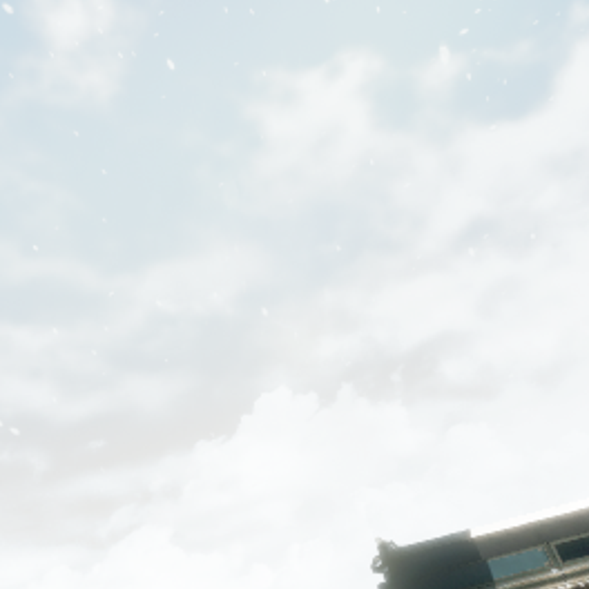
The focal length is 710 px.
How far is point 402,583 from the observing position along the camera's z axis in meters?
15.4

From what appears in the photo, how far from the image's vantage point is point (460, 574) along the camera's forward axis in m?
15.1

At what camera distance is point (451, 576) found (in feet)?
49.7

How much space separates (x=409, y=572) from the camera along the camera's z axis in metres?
16.6

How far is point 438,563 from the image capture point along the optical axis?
16569 mm

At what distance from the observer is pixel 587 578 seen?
45.6ft

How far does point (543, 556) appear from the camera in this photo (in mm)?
14806

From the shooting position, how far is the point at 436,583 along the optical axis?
49.6ft
